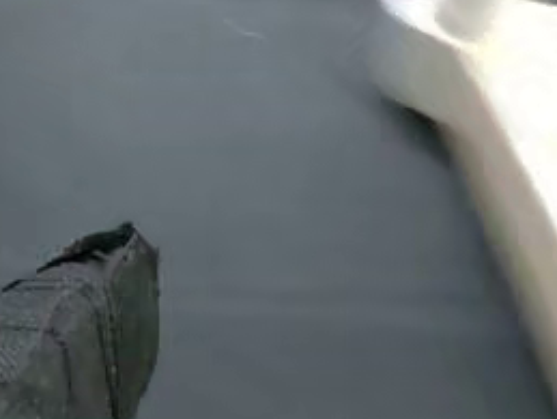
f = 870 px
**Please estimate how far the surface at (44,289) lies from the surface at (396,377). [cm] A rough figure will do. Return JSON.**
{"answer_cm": 17}

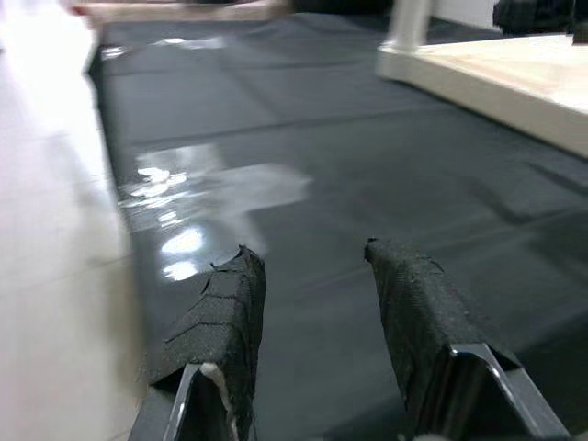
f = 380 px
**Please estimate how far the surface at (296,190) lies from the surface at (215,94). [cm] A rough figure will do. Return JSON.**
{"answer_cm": 22}

